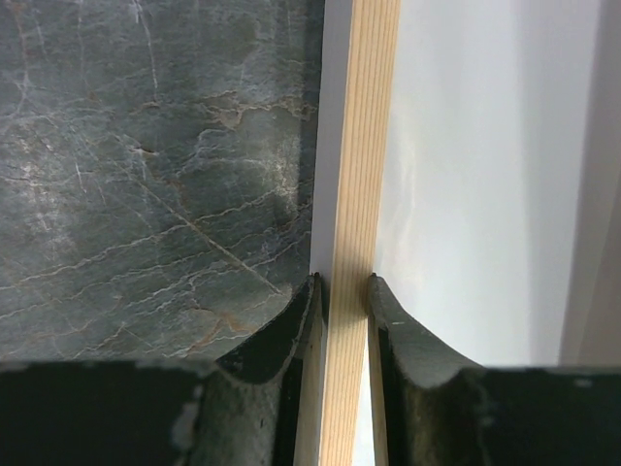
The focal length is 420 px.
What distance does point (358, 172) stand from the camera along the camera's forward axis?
0.139 meters

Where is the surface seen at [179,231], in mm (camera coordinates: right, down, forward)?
(-41, 0, 137)

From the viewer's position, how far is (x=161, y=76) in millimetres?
121

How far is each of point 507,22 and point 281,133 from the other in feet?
0.290

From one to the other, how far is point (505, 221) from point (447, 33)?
0.276ft

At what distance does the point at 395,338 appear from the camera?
89 mm

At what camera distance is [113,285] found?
0.136 metres

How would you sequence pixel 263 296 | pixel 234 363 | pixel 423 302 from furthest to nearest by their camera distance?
pixel 423 302, pixel 263 296, pixel 234 363

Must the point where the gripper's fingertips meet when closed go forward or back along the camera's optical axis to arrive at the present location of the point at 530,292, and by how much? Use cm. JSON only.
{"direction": "forward", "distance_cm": 4.8}

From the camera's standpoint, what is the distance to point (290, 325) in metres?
0.099

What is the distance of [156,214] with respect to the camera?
133 millimetres

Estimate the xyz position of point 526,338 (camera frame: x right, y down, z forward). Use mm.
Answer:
(112, 55, 208)

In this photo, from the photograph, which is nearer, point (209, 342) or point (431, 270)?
point (209, 342)

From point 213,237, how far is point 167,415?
111mm

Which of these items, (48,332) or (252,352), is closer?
(252,352)

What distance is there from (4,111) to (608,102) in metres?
0.212

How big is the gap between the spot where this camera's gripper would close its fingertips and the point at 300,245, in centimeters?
2.2

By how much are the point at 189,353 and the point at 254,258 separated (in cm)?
4.1

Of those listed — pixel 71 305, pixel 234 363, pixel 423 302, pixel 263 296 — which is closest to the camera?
pixel 234 363

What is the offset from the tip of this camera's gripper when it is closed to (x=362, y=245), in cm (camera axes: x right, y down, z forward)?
(0.5, -1.5, -0.4)

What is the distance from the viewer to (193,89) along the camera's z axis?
0.410 ft

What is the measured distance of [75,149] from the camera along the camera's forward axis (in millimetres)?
120

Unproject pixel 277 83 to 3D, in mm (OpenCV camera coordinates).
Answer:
(-10, -46, 132)

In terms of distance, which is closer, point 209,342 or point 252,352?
point 252,352

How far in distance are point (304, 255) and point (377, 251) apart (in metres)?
0.029

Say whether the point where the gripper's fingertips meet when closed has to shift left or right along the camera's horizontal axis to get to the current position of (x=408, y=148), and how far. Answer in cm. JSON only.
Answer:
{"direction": "right", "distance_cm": 2.3}

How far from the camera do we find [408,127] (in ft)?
0.478
